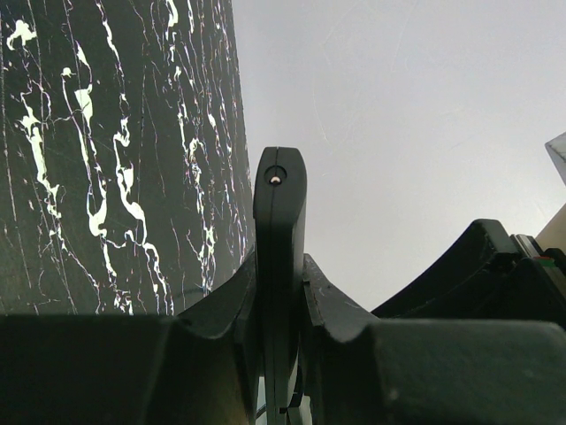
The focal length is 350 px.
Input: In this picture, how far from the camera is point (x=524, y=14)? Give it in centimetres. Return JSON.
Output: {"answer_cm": 58.0}
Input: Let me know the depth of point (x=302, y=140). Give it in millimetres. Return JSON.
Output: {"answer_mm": 687}
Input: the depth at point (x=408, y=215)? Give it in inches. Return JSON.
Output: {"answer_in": 28.0}
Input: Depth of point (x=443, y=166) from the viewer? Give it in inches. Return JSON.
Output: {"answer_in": 26.5}
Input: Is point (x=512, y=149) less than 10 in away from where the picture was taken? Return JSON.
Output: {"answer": false}
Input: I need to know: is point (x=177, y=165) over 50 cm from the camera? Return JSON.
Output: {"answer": false}
